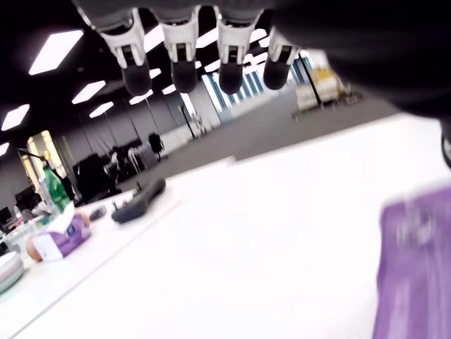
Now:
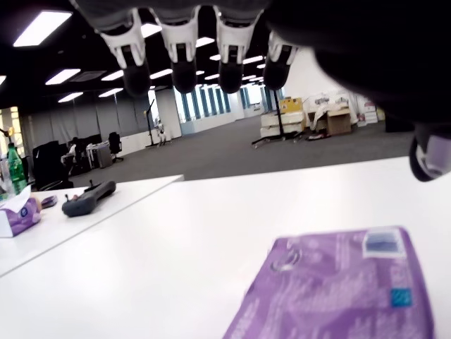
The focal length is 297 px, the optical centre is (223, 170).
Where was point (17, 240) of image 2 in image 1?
[68, 260]
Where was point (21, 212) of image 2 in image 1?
[68, 231]
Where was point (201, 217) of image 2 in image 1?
[266, 196]
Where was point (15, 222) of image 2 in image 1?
[63, 243]
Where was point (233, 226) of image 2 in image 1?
[304, 199]
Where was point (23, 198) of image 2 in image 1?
[67, 216]
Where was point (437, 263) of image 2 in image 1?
out of view
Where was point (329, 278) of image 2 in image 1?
out of view
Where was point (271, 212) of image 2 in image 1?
[341, 177]
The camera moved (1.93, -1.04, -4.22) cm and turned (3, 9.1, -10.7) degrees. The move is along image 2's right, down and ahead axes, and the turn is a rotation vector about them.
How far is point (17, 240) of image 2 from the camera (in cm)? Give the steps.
In image 1: (68, 260)
Lens distortion: too large to triangulate
Depth ~ 47.4 cm
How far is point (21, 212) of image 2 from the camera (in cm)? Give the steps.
In image 1: (68, 231)
Lens distortion: too large to triangulate
Depth ~ 54.2 cm
